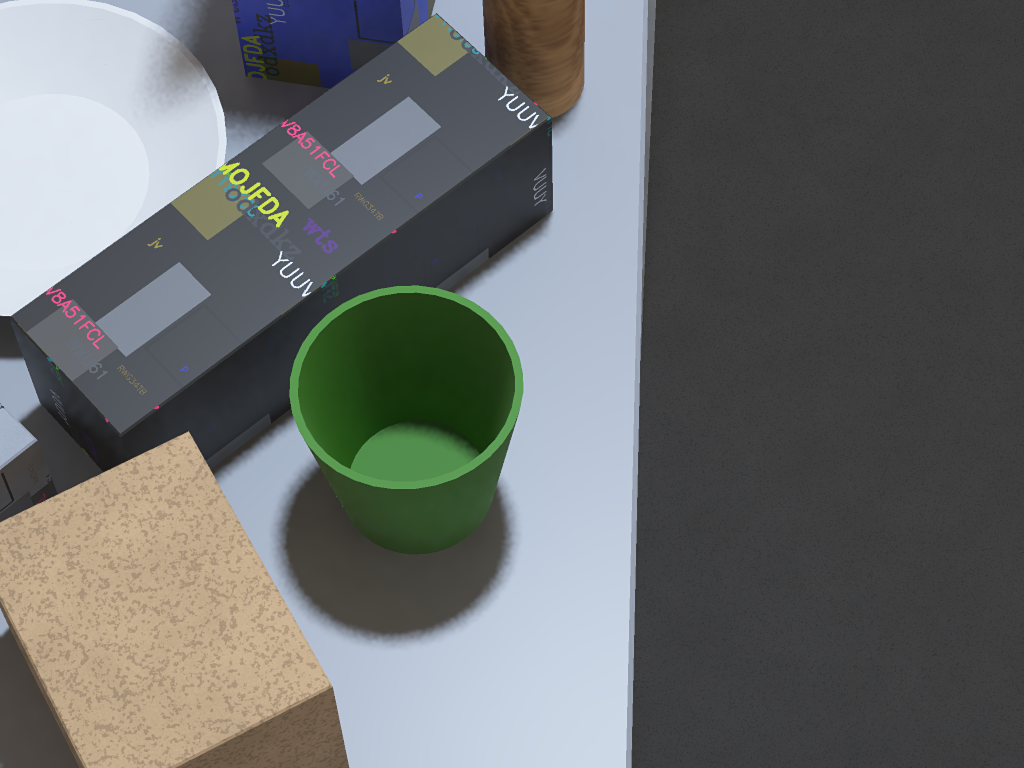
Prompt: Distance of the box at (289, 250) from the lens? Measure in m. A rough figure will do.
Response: 0.97 m

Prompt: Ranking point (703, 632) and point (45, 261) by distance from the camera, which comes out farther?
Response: point (703, 632)

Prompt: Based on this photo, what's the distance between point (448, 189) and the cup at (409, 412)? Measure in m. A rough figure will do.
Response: 0.09 m

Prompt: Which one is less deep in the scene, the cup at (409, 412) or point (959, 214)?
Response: the cup at (409, 412)

